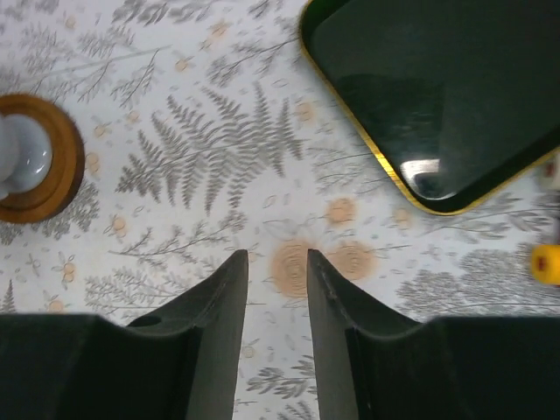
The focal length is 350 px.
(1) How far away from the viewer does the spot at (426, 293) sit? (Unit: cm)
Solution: Approx. 25.3 cm.
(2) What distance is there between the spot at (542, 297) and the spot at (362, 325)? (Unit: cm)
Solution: Approx. 24.4 cm.
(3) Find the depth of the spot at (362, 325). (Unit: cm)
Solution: Approx. 7.1 cm.
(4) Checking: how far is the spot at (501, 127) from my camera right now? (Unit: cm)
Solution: Approx. 24.2 cm.
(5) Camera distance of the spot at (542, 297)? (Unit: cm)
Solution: Approx. 24.3 cm.
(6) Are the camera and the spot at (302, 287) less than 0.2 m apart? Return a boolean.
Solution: False
